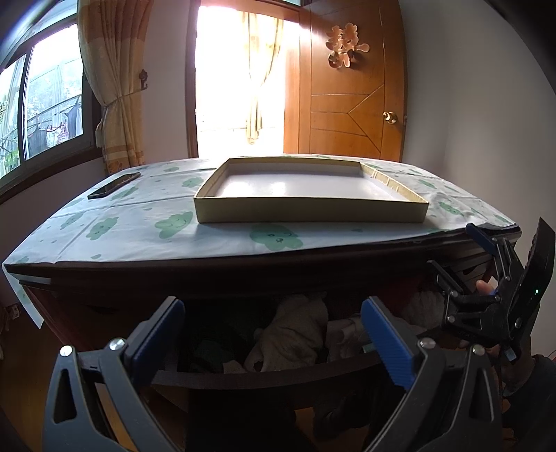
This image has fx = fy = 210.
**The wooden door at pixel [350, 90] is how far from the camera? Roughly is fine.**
Around 834mm

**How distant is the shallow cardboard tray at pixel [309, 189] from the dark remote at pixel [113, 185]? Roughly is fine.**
Around 407mm

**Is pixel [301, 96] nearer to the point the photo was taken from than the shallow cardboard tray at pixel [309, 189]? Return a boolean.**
False

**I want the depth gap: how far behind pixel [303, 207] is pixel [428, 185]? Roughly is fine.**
Around 205mm

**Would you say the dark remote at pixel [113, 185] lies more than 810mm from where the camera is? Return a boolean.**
False

